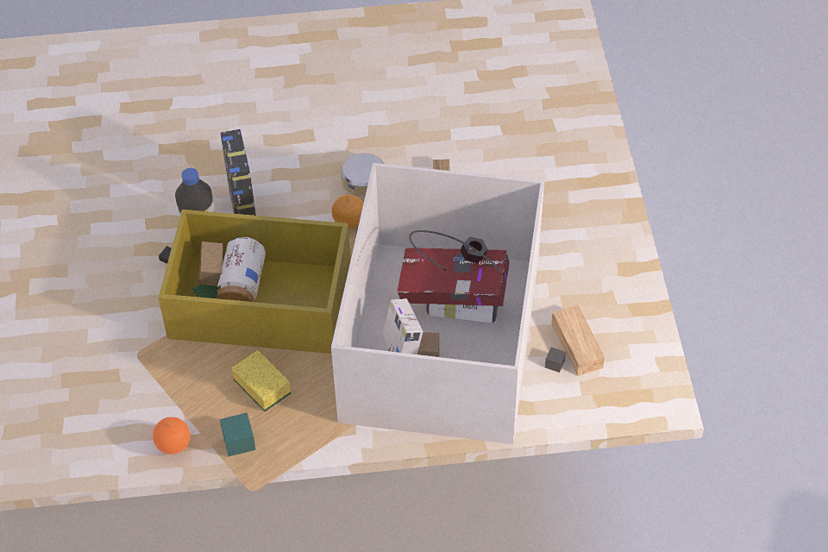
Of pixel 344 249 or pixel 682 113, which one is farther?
pixel 682 113

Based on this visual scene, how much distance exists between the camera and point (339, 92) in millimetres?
3277

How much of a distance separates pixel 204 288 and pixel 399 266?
1.170 ft

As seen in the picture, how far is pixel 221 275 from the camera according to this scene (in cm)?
287.9

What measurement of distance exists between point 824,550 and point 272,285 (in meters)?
1.349

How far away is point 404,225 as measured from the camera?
2976 mm

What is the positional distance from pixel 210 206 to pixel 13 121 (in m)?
0.538

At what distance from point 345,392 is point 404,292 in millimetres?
231

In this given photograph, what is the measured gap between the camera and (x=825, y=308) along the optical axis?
385.7cm

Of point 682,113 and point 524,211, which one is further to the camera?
point 682,113

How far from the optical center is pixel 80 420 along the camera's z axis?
9.200ft

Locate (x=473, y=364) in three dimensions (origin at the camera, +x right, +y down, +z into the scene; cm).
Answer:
(9.5, 14.0, 259.7)

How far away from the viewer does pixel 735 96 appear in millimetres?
4287

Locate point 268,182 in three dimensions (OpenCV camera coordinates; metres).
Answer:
(-0.277, -0.179, 3.132)

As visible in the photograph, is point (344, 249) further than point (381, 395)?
Yes

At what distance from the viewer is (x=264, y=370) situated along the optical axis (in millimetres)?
2816

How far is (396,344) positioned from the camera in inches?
108.87
